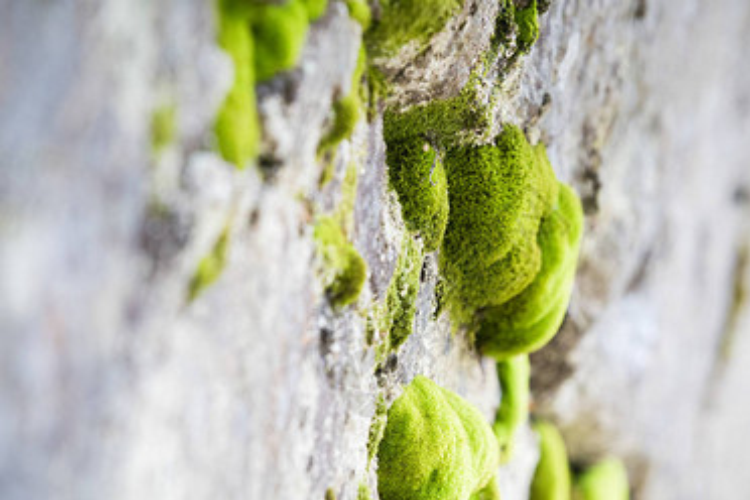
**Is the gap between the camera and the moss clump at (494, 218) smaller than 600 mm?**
yep

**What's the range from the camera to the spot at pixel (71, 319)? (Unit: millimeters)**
about 188 mm

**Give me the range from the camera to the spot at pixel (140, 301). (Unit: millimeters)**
about 196 mm

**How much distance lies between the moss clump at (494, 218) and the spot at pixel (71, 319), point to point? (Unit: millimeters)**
about 131 mm

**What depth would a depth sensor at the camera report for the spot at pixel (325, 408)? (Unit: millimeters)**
about 244 mm

